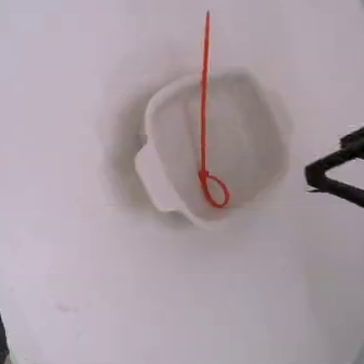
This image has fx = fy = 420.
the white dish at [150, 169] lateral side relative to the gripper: left
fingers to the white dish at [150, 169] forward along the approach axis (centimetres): 24.9
